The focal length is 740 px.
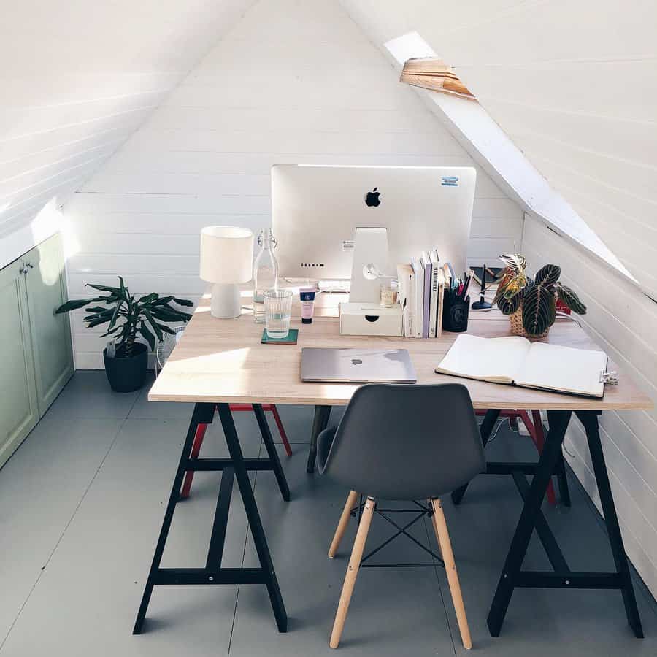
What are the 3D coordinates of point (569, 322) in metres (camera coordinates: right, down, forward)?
(0.93, -0.02, 2.85)

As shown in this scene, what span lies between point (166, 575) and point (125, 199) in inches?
94.0

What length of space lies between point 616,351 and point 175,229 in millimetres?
2481

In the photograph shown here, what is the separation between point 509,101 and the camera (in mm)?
1883

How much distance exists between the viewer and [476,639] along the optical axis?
2.43 meters

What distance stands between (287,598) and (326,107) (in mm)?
2581

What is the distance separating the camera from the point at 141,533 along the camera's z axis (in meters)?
2.92

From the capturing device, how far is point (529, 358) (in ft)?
7.95

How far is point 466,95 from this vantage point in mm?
2656

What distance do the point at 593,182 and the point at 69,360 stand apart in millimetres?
3383

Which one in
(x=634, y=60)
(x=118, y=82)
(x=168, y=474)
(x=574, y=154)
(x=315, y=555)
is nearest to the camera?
(x=634, y=60)

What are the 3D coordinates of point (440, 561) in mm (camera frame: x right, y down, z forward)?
(421, 874, 2781)

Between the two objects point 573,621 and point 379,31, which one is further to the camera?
point 379,31

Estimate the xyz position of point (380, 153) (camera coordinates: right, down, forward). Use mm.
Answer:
(290, -970, 4105)

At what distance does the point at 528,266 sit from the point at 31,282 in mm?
2625

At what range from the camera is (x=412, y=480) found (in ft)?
7.12

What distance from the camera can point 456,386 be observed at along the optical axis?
201 centimetres

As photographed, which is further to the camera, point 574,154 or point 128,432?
point 128,432

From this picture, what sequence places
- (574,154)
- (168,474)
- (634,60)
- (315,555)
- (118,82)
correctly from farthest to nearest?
(168,474)
(315,555)
(118,82)
(574,154)
(634,60)

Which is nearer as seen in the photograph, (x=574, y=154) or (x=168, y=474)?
(x=574, y=154)

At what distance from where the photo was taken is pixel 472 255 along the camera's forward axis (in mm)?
4312

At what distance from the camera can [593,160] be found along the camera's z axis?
1634 mm

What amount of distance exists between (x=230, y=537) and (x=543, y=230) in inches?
88.2
